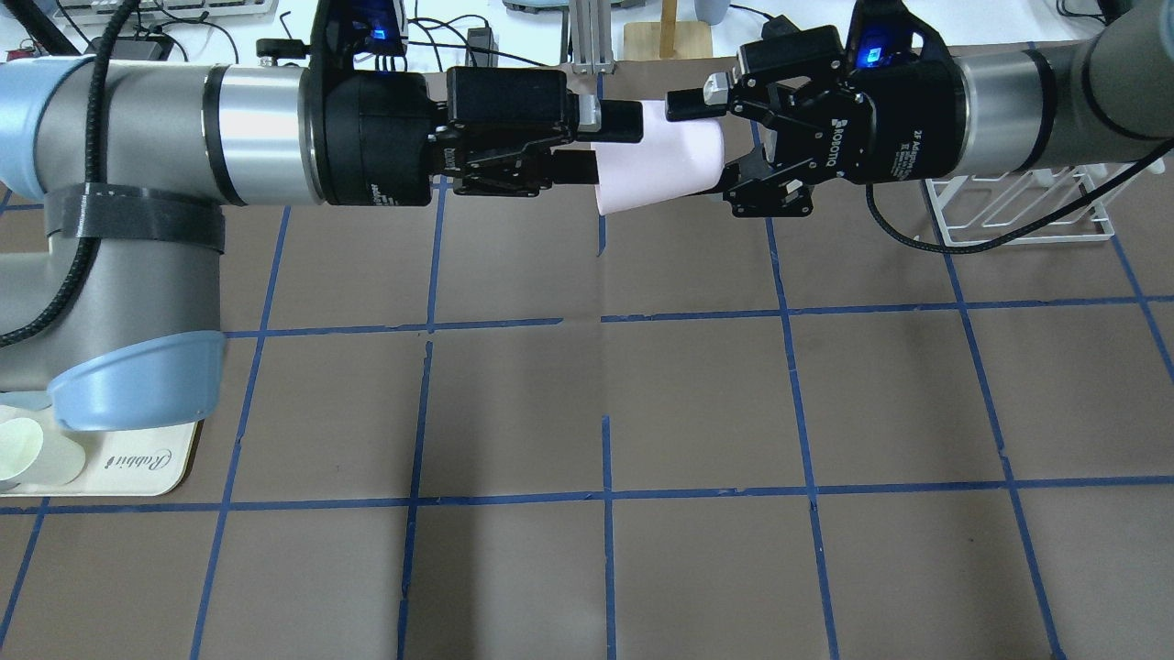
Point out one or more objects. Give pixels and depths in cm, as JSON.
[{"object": "aluminium frame post", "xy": [591, 20], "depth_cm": 97.4}, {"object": "wooden mug tree stand", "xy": [666, 38], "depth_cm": 114.1}, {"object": "blue cup on desk", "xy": [709, 12], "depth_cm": 118.1}, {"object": "grey plastic cup", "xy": [62, 459], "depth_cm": 79.7}, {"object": "cream plastic cup", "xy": [21, 439], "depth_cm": 80.4}]
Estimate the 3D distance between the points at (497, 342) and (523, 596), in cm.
32.4
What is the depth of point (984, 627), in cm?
70.9
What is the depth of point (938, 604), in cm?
71.8
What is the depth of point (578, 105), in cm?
34.0
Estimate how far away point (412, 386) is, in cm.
86.2
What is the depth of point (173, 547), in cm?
78.8
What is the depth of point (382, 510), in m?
0.796
